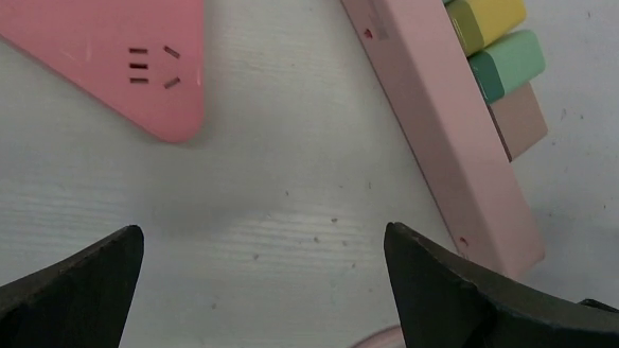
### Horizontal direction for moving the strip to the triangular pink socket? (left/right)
Left

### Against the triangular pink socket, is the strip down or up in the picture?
Down

